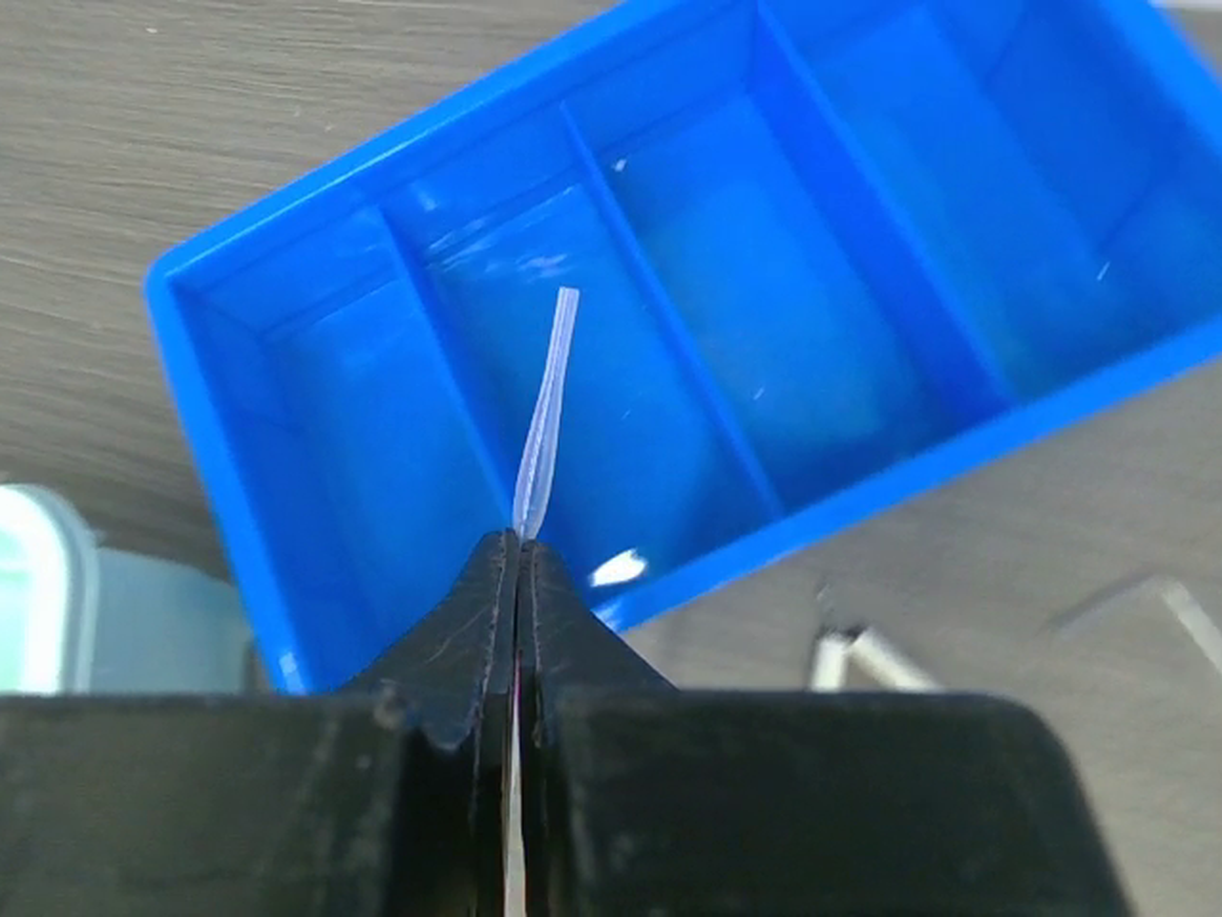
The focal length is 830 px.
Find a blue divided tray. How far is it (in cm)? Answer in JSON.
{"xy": [818, 214], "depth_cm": 34.7}
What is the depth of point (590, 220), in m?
0.366
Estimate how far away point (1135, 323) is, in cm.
31.1
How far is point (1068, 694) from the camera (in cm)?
30.0
